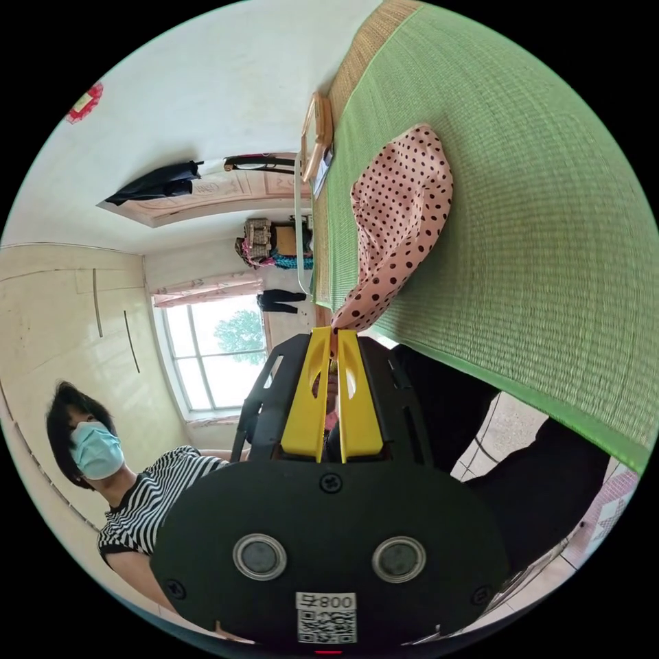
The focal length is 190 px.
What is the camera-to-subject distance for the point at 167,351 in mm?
2732

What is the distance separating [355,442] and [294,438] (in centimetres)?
2.2

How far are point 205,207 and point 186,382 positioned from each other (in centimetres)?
312.2

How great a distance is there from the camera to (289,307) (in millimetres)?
2727

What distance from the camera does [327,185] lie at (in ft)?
1.776

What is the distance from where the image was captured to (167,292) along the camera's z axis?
7.509 ft

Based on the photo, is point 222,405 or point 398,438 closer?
point 398,438

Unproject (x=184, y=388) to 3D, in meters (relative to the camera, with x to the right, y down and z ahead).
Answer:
(-2.924, 1.022, 3.064)

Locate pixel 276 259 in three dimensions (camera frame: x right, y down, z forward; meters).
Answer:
(-0.666, -0.897, 2.110)

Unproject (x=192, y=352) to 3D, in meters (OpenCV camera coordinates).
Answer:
(-2.491, 0.291, 2.899)

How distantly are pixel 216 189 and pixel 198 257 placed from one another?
58.75 inches

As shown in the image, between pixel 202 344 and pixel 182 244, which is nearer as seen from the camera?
pixel 182 244

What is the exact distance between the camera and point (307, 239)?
197.6cm

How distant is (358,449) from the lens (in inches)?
2.39

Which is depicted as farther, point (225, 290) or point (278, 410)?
point (225, 290)

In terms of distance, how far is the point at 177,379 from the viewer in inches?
116.66

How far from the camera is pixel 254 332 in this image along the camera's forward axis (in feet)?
9.779

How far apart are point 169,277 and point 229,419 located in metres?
2.658

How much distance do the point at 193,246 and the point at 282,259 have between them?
1495 mm

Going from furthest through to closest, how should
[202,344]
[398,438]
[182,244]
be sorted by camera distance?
[202,344]
[182,244]
[398,438]

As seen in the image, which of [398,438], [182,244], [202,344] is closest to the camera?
[398,438]

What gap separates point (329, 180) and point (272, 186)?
49.01 inches

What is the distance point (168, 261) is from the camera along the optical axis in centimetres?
218.7
